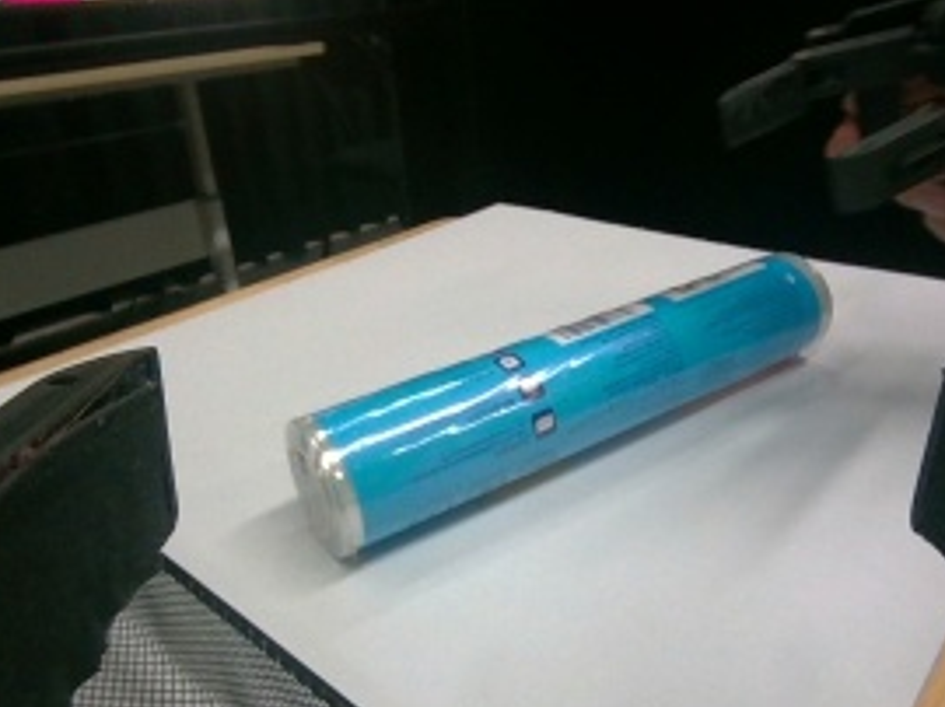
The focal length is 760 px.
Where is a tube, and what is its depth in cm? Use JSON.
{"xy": [572, 393], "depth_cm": 34.2}
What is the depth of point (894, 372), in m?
0.43
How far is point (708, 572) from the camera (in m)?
0.30
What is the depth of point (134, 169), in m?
2.08
